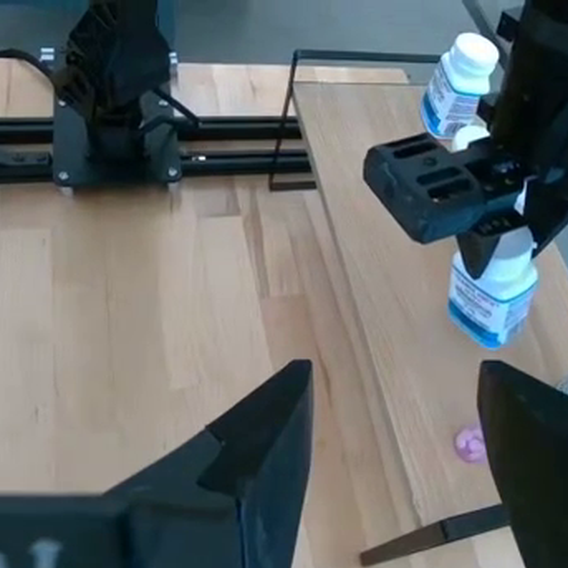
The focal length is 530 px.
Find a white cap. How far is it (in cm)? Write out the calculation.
Pixel: (476, 55)
Endpoints: (453, 45), (494, 65)
Size in pixels = √((494 - 453)² + (65 - 45)²) = 46 px
Physical size ≈ 4.1 cm
Depth = focal length × physical size / size in pixels = 530 × 4.1 / 46 = 47.2 cm
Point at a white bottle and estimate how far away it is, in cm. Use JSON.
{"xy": [461, 83], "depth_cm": 47.0}
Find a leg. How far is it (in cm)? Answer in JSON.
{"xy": [467, 524], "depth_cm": 29.2}
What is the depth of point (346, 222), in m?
0.429
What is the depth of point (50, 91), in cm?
62.3
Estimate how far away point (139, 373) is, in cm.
47.8
